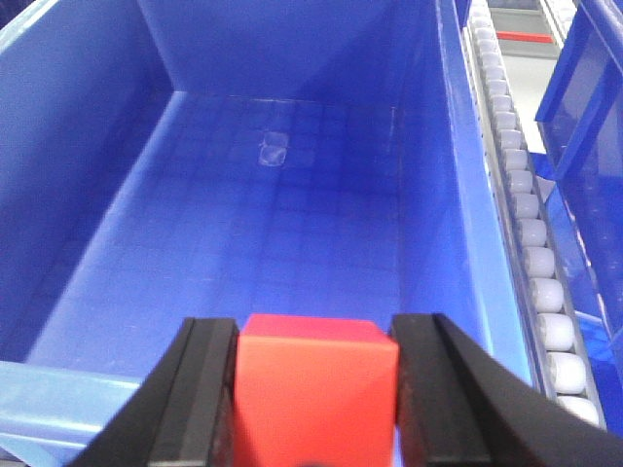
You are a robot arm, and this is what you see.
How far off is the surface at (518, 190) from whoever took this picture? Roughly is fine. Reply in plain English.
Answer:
From where the picture was taken, the surface at (518, 190) is about 541 millimetres away.
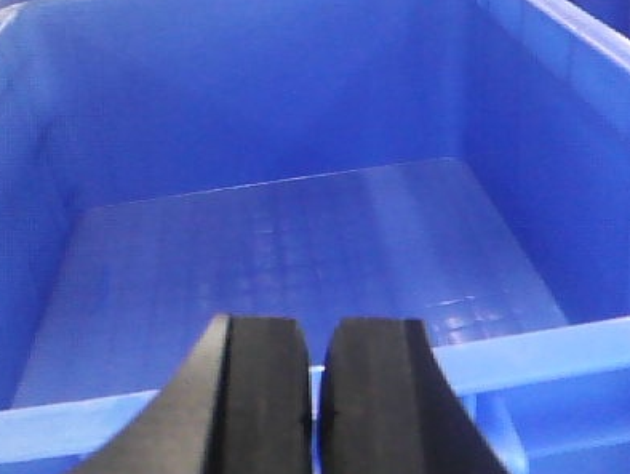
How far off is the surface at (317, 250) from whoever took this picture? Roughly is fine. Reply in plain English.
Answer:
From where the picture was taken, the surface at (317, 250) is about 511 millimetres away.
